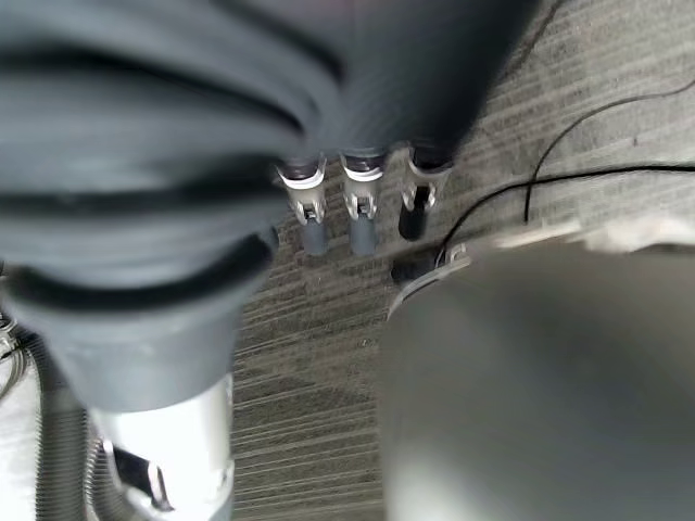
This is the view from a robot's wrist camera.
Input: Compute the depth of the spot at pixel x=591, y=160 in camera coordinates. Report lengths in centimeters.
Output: Approximately 53 cm
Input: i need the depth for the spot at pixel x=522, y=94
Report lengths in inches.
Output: Approximately 21 in
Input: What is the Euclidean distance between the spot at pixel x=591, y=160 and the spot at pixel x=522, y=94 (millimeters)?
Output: Approximately 147 mm
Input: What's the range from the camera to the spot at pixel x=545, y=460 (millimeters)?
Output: Approximately 131 mm
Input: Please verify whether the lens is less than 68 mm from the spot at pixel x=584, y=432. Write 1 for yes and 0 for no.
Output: 0
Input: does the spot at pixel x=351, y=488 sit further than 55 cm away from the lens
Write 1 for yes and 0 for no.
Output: 1
